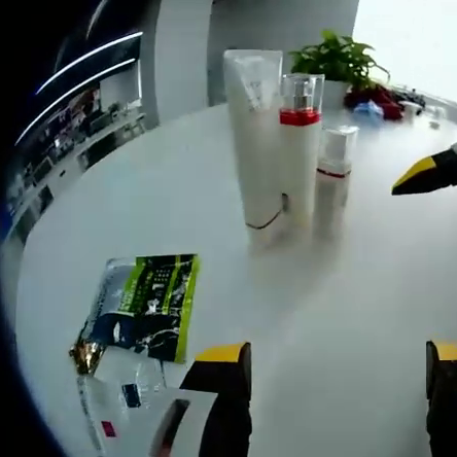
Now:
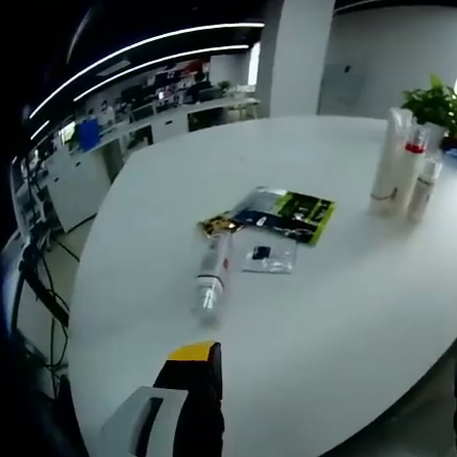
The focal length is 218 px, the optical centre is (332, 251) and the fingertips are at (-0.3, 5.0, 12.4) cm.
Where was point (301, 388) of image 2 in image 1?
out of view
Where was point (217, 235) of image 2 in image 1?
[82, 379]
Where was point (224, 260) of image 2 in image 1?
[104, 425]
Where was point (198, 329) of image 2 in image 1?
out of view
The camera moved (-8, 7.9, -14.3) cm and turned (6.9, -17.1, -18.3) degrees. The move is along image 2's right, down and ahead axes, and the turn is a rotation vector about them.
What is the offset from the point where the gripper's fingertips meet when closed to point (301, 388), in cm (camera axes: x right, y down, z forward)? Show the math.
Same point in image 1: out of view, so can't triangulate
Estimated depth ~ 16.5 cm
Right of the camera ~ -2.8 cm
Down from the camera ~ 12.2 cm
Offset = (right, down, depth) - fingertips = (-2.8, 12.2, 16.5) - (-0.3, 5.0, 12.4) = (-2.5, 7.2, 4.1) cm
If I closed now, would that point be between the fingertips? no
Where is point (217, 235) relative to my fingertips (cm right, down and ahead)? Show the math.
Same point in image 1: (82, 379)
Lens distortion: too large to triangulate
Estimated depth ~ 25.0 cm
Right of the camera ~ -14.6 cm
Down from the camera ~ -2.1 cm
Offset = (right, down, depth) - fingertips = (-14.6, -2.1, 25.0) - (-0.3, 5.0, 12.4) = (-14.3, -7.1, 12.6) cm
If I closed now, would that point be between the fingertips? no
